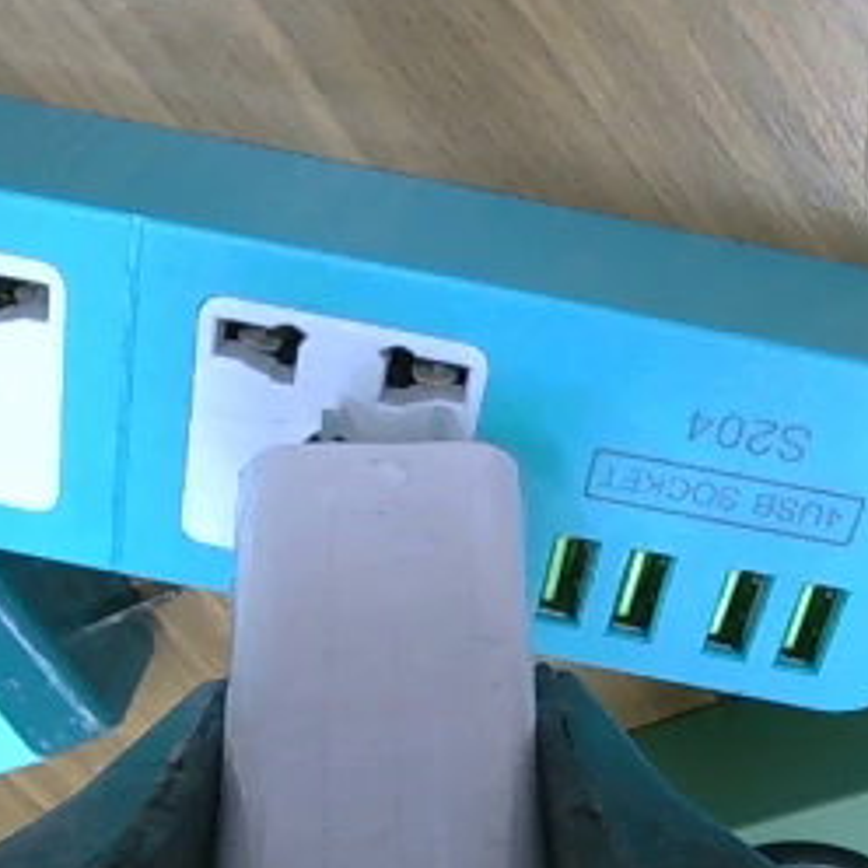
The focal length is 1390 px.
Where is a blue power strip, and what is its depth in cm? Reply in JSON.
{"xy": [785, 337], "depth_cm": 15.5}
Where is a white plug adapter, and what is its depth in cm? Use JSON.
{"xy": [383, 834], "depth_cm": 11.5}
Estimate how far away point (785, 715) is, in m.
0.206
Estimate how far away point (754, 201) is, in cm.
17.5
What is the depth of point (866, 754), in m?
0.194
